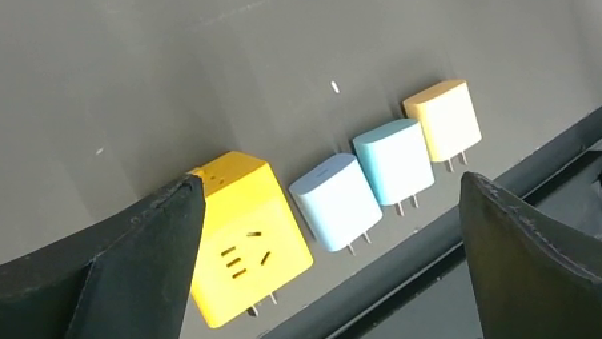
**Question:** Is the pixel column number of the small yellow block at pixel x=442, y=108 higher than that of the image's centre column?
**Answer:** yes

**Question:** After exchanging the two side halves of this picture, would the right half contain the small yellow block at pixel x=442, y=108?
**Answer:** no

